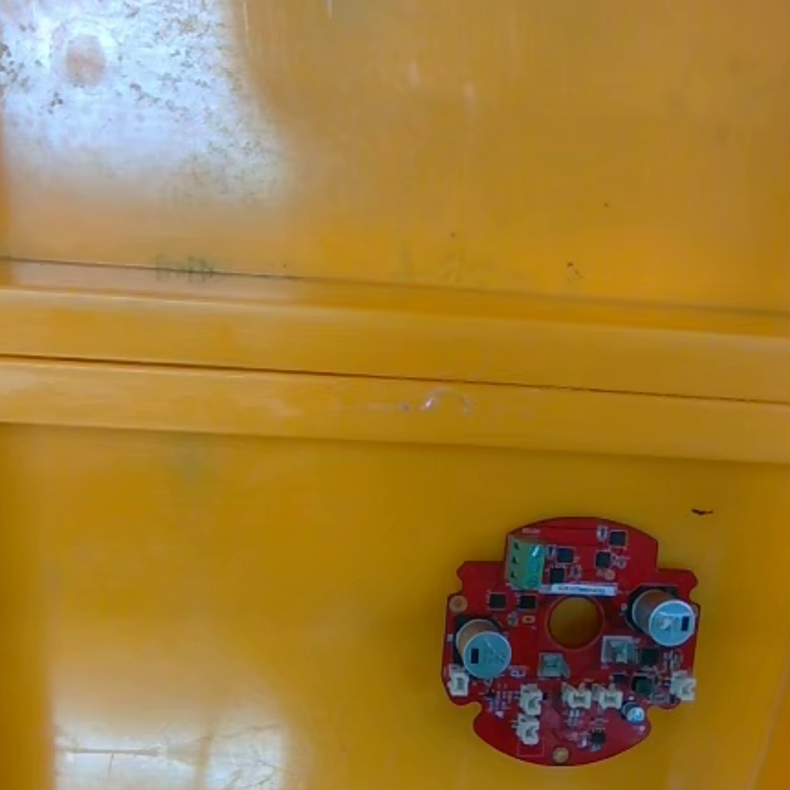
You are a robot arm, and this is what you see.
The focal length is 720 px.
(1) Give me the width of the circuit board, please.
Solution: 9.0 cm.
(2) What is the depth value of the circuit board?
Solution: 25.8 cm.
